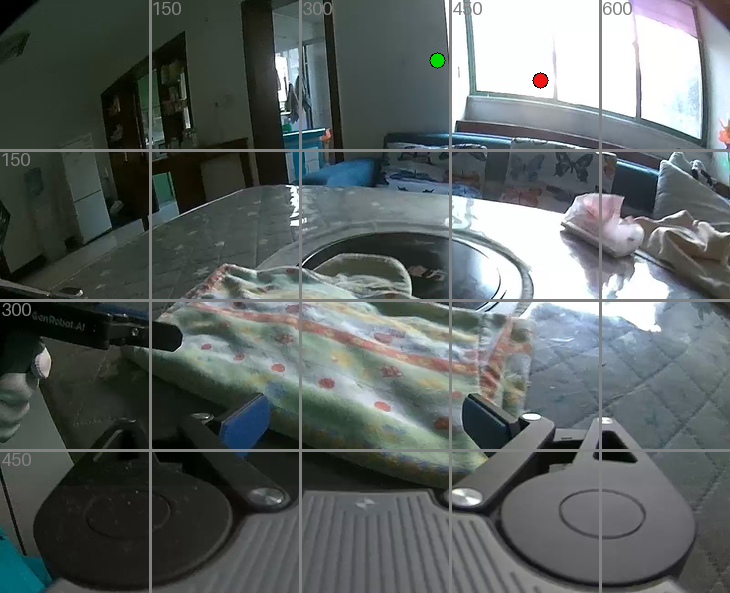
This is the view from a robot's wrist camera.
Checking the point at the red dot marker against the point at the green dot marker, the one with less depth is the point at the green dot marker.
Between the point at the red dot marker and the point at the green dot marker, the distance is 0.99 m.
